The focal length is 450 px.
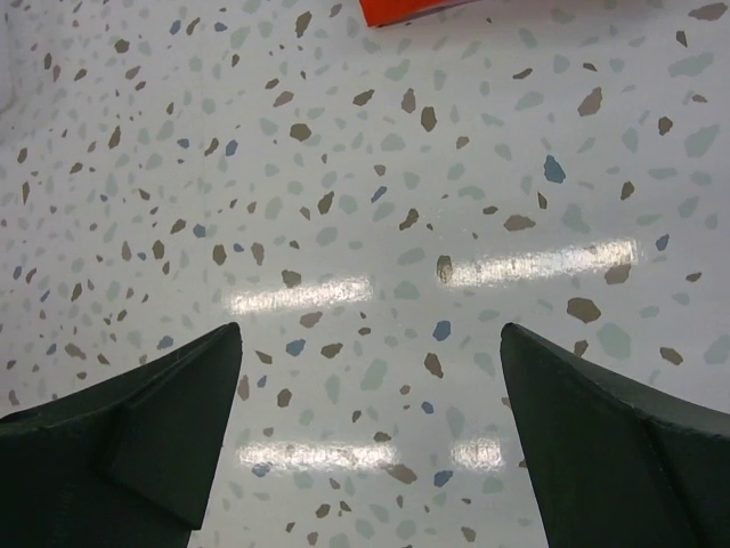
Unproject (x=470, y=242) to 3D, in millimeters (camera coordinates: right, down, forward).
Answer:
(71, -28, 329)

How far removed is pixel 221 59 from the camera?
42.5 cm

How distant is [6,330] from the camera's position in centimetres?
48.3

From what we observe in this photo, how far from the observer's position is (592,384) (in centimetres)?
9.2

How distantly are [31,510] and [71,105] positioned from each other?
1.842ft

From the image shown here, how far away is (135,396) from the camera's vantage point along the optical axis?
8.5cm

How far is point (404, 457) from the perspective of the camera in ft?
1.075

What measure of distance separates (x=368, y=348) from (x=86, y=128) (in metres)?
0.396

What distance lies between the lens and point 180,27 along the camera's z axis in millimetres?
447

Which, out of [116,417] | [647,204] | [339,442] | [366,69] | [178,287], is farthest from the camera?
[178,287]

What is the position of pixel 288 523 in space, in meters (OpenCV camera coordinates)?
(-0.068, 0.191, 0.352)

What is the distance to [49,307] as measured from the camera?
1.526 feet

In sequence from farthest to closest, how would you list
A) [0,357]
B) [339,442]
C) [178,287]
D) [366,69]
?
[0,357] → [178,287] → [366,69] → [339,442]

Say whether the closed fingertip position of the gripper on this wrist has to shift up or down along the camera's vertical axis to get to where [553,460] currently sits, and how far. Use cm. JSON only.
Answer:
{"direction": "down", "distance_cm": 2.5}

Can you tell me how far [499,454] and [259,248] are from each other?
250 millimetres

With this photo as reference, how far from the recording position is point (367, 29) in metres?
0.376

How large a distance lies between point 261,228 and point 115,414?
1.063 feet

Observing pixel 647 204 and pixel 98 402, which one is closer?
pixel 98 402

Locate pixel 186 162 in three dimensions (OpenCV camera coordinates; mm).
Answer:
(-179, -113, 425)

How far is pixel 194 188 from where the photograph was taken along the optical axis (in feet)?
1.373

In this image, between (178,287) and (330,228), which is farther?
(178,287)

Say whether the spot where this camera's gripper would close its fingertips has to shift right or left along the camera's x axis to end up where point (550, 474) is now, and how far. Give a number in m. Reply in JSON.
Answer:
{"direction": "right", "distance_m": 0.044}

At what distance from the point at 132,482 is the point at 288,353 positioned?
28.7 centimetres

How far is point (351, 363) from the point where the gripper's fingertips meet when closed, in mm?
205

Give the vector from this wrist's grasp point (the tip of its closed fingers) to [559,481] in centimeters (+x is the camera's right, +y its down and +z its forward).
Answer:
(4.4, 2.9, -4.6)

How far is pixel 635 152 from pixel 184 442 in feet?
1.049

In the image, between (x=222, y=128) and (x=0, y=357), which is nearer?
(x=222, y=128)
